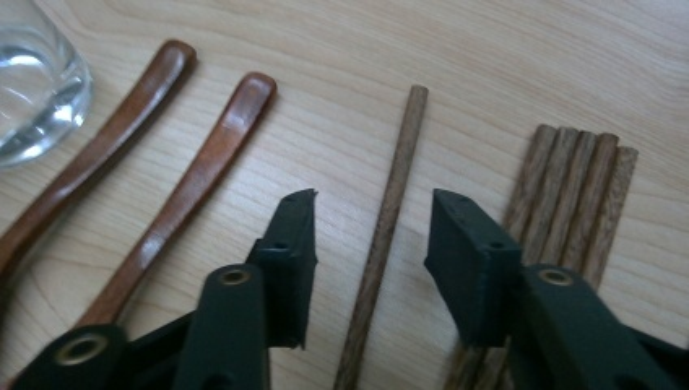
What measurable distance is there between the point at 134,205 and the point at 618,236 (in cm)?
17.6

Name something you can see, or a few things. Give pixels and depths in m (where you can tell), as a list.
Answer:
- single dark wooden chopstick [389,202]: 0.128 m
- clear glass tumbler [31,80]

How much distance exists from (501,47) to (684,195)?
3.51 inches

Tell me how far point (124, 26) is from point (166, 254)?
112 millimetres

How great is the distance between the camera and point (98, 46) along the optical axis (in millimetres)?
158

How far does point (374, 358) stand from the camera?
0.11 meters

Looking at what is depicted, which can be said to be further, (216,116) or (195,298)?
(216,116)

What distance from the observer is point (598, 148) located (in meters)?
0.13

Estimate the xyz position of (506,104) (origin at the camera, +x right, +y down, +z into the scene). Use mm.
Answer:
(66, -37, 143)

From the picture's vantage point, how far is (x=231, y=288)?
6.4 centimetres

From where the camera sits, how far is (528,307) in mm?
63

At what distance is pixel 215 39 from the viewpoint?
158 mm

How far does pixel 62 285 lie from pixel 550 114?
7.59 inches

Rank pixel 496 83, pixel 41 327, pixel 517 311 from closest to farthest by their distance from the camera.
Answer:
1. pixel 517 311
2. pixel 41 327
3. pixel 496 83

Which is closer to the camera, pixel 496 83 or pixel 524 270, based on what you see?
pixel 524 270

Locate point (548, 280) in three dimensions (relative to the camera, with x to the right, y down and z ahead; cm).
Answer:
(3.9, 1.6, 6.6)

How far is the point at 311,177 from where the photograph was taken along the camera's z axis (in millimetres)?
134

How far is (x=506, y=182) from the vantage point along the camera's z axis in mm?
132
